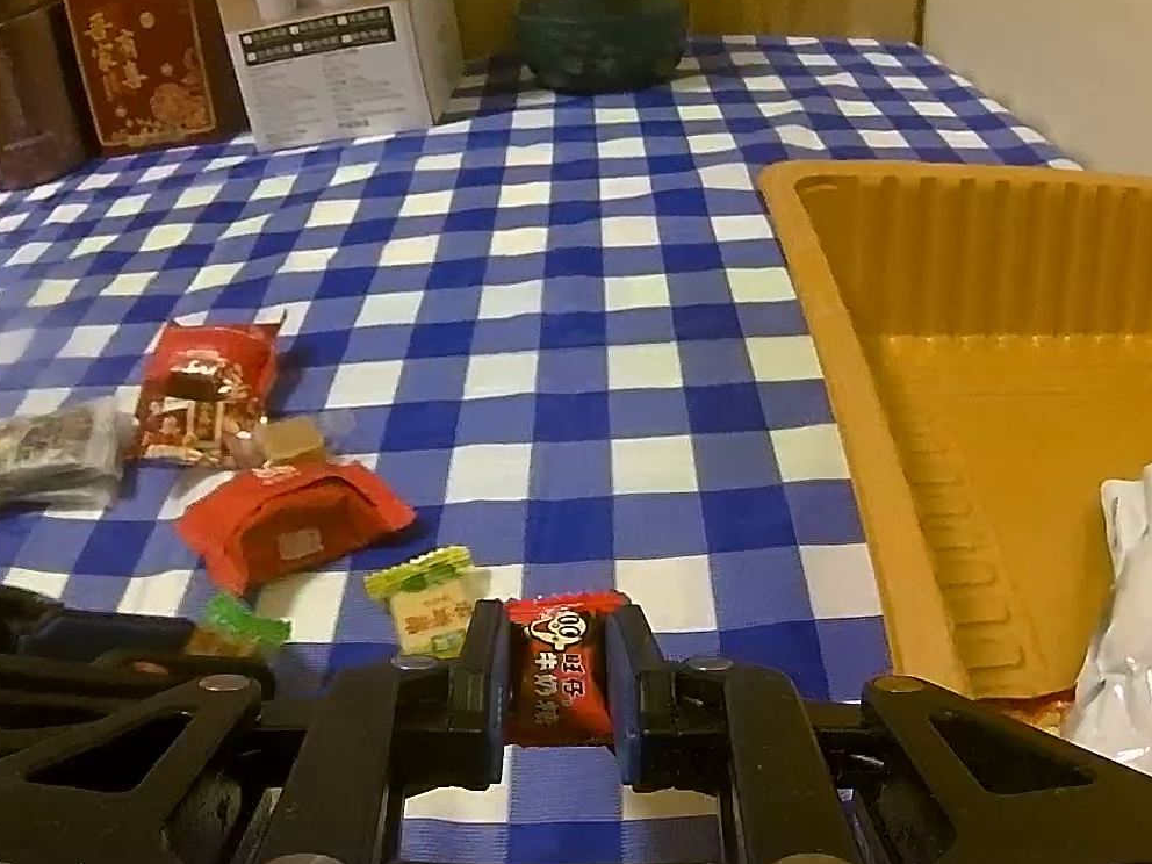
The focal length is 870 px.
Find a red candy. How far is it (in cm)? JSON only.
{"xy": [560, 646], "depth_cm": 12.5}
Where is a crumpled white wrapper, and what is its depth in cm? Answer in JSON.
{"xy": [1146, 623], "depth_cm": 18.4}
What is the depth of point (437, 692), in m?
0.095
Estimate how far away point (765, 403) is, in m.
0.309
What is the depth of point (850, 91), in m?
0.565
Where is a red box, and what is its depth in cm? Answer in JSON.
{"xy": [142, 43], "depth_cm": 55.2}
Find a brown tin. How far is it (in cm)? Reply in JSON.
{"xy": [13, 79], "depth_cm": 54.1}
